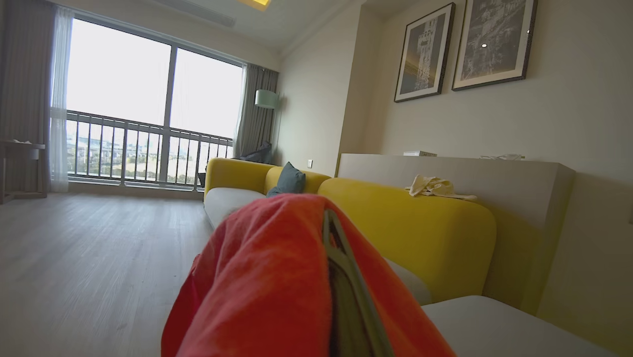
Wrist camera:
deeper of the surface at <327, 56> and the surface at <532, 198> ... surface at <327, 56>
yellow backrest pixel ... <421, 222>
